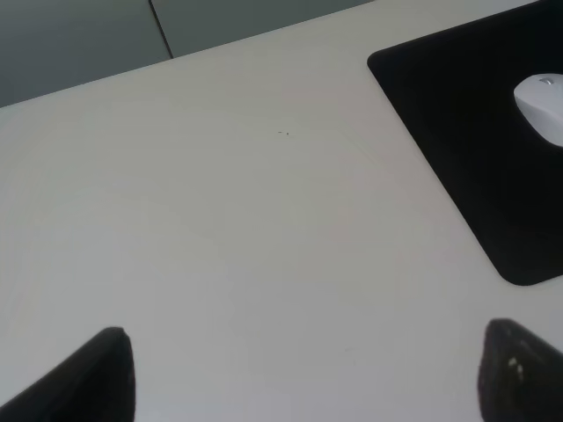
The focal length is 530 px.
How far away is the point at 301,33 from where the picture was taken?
61.7cm

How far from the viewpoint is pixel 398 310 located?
381mm

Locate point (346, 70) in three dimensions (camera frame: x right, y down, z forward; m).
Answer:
(0.063, -0.151, 0.563)

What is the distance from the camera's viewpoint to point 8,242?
47.7 centimetres

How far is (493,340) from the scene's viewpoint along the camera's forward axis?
115 millimetres

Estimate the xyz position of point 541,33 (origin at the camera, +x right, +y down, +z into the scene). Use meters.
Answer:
(0.259, -0.184, 0.547)

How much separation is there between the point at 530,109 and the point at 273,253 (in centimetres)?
26.1

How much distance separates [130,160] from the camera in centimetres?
52.4

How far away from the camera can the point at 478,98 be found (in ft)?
1.638

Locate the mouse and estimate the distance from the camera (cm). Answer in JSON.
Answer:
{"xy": [544, 105], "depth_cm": 46.6}

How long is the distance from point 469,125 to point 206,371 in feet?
1.009

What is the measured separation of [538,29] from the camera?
0.552 meters

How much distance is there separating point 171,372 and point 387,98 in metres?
0.324

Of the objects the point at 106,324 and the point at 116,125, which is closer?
the point at 106,324

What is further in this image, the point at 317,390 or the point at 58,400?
the point at 317,390

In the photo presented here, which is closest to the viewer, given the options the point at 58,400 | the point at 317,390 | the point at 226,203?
the point at 58,400

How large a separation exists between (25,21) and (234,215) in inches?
13.88

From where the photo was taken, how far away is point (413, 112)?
1.636ft
